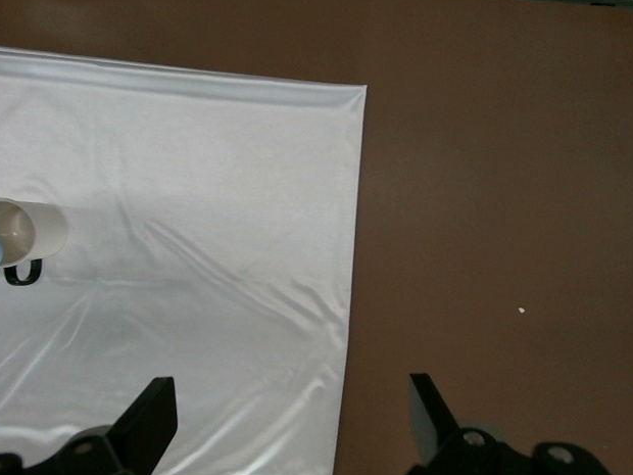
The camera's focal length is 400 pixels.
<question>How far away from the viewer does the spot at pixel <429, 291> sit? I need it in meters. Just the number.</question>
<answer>0.551</answer>
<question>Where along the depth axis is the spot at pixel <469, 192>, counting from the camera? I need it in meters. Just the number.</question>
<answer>0.546</answer>
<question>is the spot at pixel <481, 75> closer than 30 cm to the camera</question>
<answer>no</answer>
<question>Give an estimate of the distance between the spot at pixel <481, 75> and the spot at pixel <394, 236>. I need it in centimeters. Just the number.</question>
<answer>25.5</answer>
